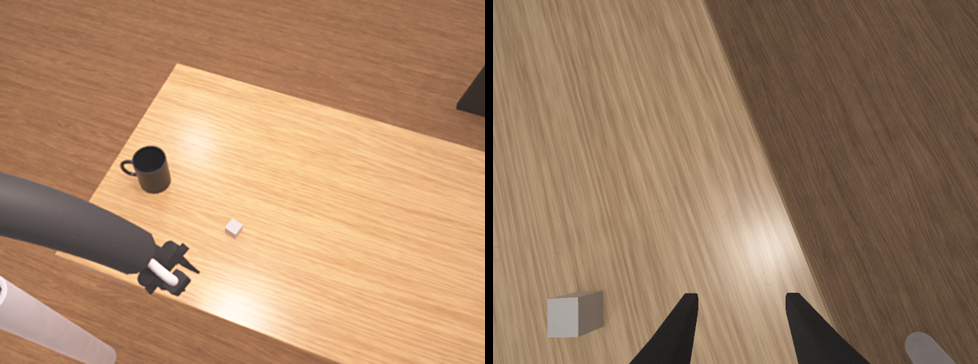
Verify: the spot at pixel (824, 130) has smaller depth from the camera than the cube at (574, 314). Write 1 for yes and 0 for no.
0
Verify: the spot at pixel (599, 117) has smaller depth from the camera than the spot at pixel (851, 299). Write 1 for yes and 0 for no.
1
How far does the spot at pixel (841, 97) lie from the point of view of this shot in mm? Tell me briefly.
Close to 1196 mm.
How far does the camera sit from the spot at pixel (946, 137) in mm? Answer in a sentence.
That's 1083 mm.
How far off is the cube at (574, 314) from the spot at pixel (917, 152) in mm? Answer in a sentence.
My estimate is 1133 mm.
What is the depth value of the spot at pixel (917, 152) in mm? Tell me briefly.
Roughly 1101 mm.
Is the camera more than 740 mm away from the spot at pixel (856, 146)? Write 1 for yes and 0 for no.
1
How far from the spot at pixel (856, 146) is the spot at pixel (841, 97) in mm? Tell me briefly.
Looks like 187 mm.
